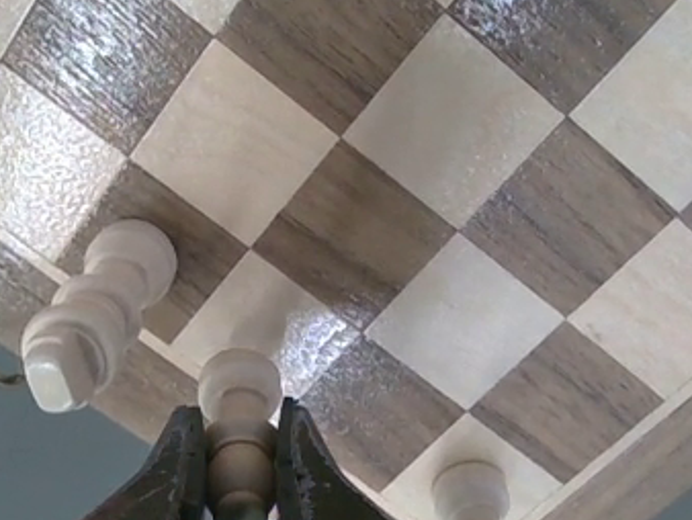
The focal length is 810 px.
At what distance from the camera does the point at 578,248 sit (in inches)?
6.58

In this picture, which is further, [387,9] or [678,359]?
[678,359]

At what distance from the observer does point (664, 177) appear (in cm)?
16.2

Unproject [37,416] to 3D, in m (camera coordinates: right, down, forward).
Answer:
(-0.084, 0.043, 0.210)

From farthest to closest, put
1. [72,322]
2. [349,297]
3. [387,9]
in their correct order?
[349,297] > [387,9] > [72,322]

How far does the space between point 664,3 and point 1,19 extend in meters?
0.121

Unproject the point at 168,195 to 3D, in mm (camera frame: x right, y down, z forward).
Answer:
(-36, -13, 163)

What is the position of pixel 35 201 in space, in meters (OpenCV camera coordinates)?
(-0.065, -0.012, 0.163)

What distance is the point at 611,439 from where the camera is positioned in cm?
18.4

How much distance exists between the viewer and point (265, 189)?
0.532 feet

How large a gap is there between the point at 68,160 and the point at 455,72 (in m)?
0.078

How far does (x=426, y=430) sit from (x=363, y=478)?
0.020m

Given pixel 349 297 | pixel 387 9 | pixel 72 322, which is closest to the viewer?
pixel 72 322

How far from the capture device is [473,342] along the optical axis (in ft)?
0.573

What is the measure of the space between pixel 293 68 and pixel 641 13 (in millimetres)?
63

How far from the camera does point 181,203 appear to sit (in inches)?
6.42

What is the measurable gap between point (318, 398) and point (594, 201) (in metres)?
0.071

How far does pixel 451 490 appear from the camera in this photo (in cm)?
18.2

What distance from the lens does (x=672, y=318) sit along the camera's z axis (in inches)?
6.80

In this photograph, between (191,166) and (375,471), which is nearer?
(191,166)

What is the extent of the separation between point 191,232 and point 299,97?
0.036 metres

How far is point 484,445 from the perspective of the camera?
0.604ft
